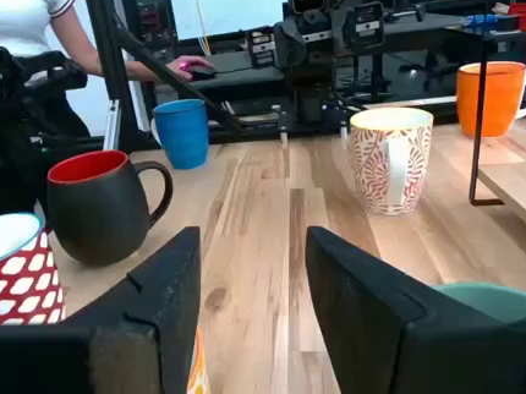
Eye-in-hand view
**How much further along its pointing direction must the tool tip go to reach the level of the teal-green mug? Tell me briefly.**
Approximately 6.1 cm.

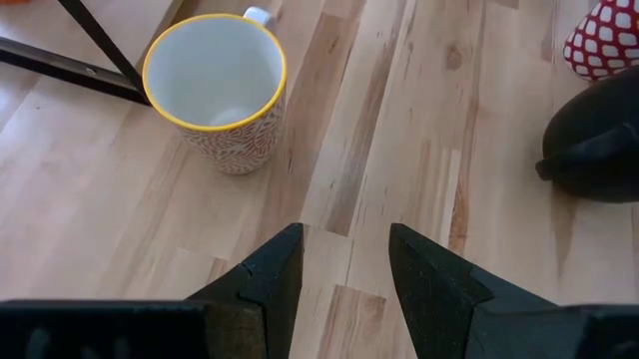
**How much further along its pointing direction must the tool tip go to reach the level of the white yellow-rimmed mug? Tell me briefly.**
Approximately 16.4 cm.

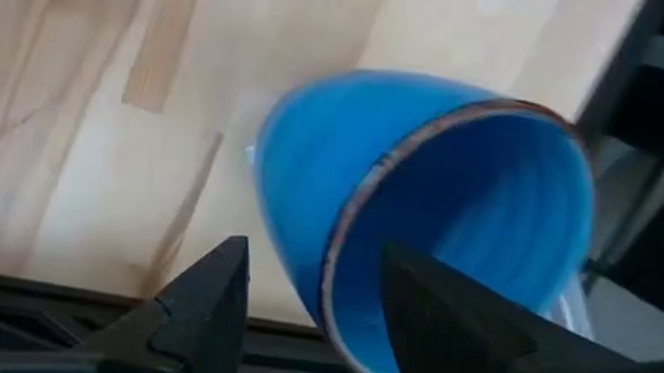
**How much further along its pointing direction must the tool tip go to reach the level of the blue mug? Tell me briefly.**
Approximately 1.8 cm.

